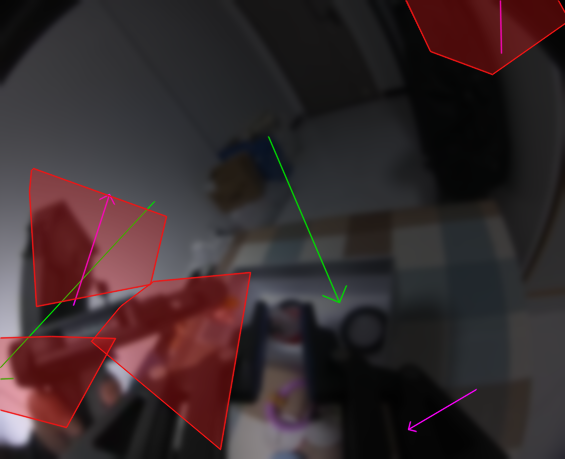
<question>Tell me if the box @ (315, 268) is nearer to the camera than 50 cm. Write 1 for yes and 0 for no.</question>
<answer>1</answer>
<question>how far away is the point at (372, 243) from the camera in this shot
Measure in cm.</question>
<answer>27.4 cm</answer>
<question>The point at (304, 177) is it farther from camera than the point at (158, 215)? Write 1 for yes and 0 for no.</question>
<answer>1</answer>
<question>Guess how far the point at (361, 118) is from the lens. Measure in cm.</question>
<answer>175.4 cm</answer>
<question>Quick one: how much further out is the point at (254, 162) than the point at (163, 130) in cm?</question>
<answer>24.7 cm</answer>
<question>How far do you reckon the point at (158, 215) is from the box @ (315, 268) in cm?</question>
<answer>103.6 cm</answer>
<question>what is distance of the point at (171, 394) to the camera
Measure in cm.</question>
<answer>5.4 cm</answer>
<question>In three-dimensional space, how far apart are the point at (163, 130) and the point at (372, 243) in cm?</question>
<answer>123.0 cm</answer>
